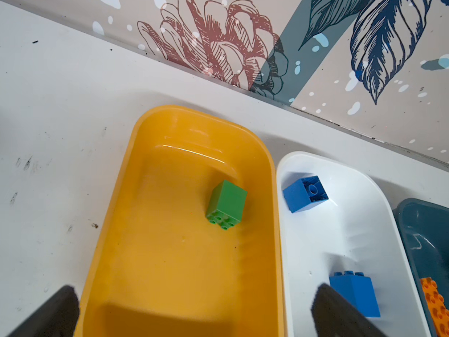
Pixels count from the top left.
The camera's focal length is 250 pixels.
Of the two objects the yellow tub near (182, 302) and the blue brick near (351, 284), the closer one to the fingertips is the yellow tub.
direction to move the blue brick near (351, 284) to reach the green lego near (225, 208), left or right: left
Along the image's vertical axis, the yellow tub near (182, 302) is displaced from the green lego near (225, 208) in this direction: down.
